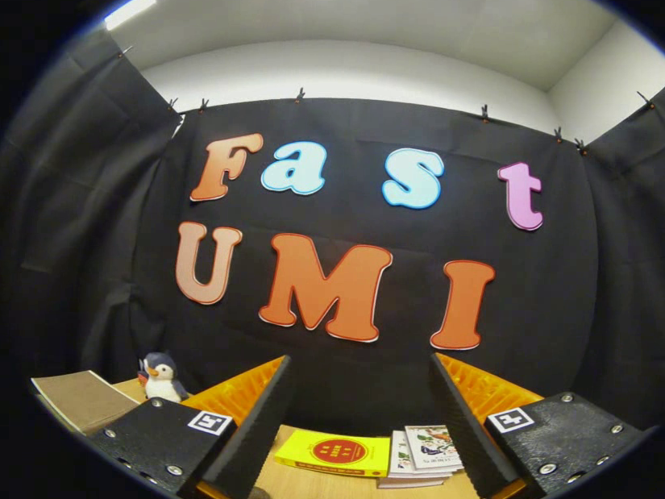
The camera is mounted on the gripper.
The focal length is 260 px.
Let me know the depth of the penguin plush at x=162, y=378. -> That's 54.2 centimetres.
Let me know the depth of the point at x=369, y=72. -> That's 132.6 centimetres.
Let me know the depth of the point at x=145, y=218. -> That's 104.0 centimetres.
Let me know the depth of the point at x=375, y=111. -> That's 96.1 centimetres.
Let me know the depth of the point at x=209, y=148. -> That's 105.2 centimetres.
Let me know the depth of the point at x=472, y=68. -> That's 132.1 centimetres.
